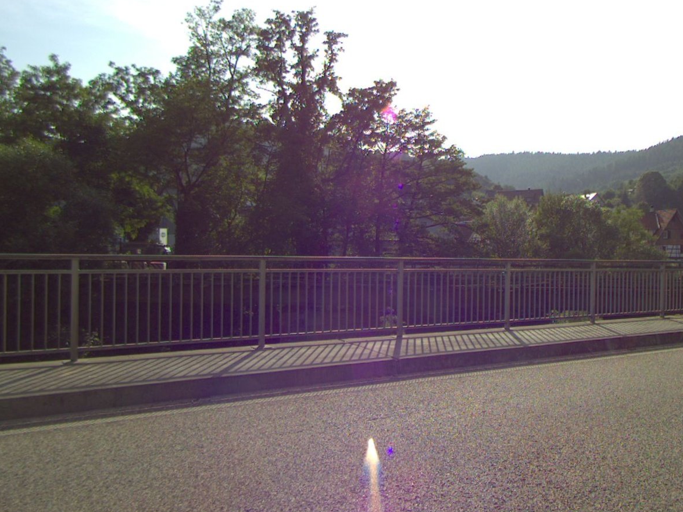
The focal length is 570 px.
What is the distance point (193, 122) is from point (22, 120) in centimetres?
1168

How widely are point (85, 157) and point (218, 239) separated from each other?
882 cm

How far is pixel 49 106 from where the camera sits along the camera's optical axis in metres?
36.5

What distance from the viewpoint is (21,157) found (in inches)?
1057

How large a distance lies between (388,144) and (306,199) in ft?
28.6

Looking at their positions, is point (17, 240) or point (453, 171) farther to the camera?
point (453, 171)

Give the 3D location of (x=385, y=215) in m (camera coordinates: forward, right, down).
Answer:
(37.22, 2.91, -2.55)

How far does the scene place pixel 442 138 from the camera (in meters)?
42.6

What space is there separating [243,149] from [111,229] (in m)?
10.0

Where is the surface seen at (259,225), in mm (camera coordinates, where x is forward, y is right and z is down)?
(33825, -4691, -1734)

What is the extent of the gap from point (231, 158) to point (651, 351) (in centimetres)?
2996

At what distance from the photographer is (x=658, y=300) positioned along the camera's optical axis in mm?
12100

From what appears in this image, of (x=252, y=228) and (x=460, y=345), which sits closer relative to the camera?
(x=460, y=345)

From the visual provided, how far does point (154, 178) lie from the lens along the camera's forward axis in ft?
117

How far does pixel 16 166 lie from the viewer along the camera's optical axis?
26.9 meters

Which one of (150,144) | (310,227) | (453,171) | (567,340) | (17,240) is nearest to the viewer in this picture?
(567,340)

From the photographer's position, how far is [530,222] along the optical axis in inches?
2562

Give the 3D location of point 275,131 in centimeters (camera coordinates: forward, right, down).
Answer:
(4177, -467, -865)

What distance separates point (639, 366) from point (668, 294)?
5937 mm

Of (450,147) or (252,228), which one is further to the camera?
(450,147)

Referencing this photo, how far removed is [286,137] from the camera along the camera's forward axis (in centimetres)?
4031

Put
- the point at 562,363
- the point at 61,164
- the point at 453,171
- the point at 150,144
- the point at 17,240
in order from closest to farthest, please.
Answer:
the point at 562,363, the point at 17,240, the point at 61,164, the point at 150,144, the point at 453,171

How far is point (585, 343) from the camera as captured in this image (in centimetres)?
880
